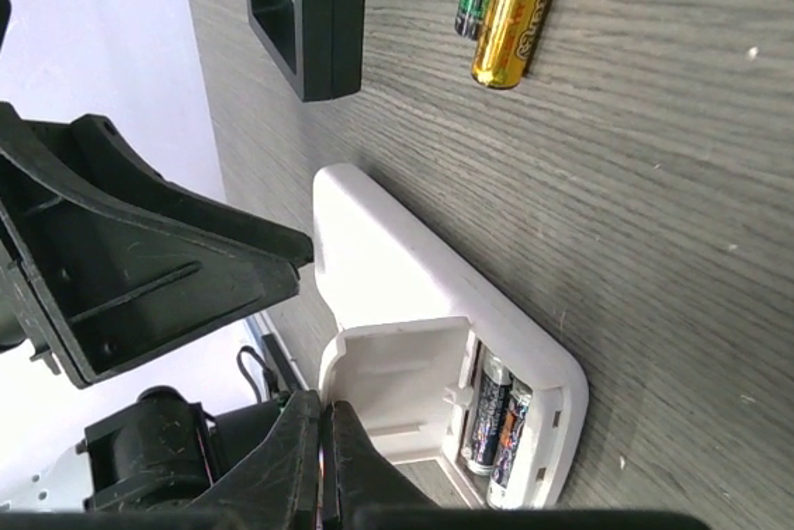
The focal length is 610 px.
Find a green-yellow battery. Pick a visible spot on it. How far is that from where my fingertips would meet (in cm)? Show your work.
Where the fingertips would meet: at (322, 408), depth ≈ 14.9 cm
Green-yellow battery: at (508, 41), depth ≈ 11.2 cm
Forward = object depth − fingertip depth = 11.2 − 14.9 = -3.7 cm
Right of the fingertips ≈ 3.5 cm
Down from the fingertips ≈ -7.2 cm
Distance = √(forward² + right² + down²) = √((-3.7)² + 3.5² + (-7.2)²) = 8.8 cm
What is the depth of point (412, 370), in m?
0.145
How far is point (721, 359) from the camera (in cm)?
9.4
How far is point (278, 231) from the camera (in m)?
0.272
